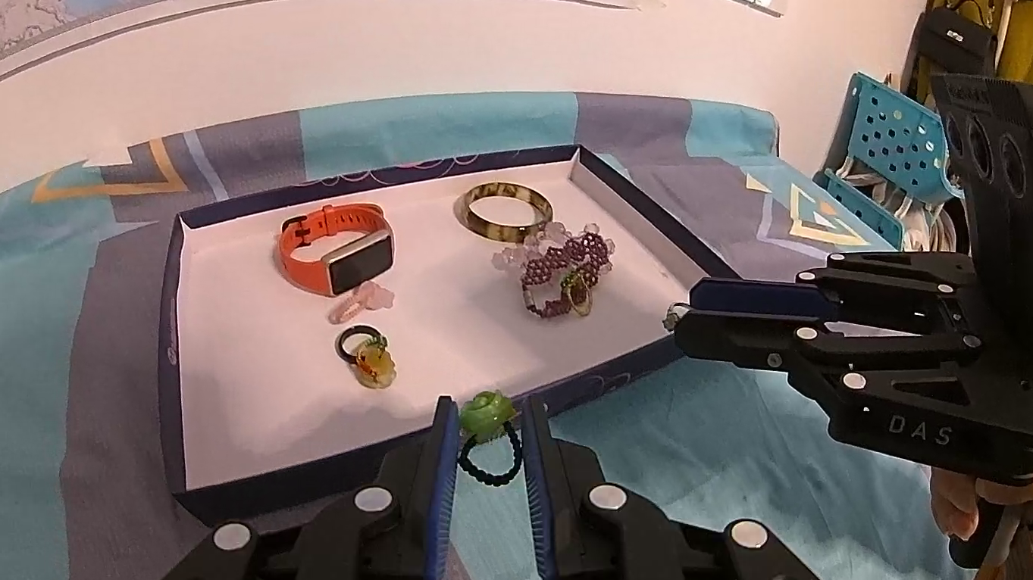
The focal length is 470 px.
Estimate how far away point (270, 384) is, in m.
0.194
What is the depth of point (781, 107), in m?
0.578
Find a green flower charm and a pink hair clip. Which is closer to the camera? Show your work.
Green flower charm: at (483, 416), depth: about 12.3 cm
Pink hair clip: at (370, 297), depth: about 23.2 cm
Compare the depths: 12.3 < 23.2
Closer: green flower charm
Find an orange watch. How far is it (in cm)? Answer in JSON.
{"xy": [349, 266], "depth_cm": 23.5}
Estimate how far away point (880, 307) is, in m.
0.134
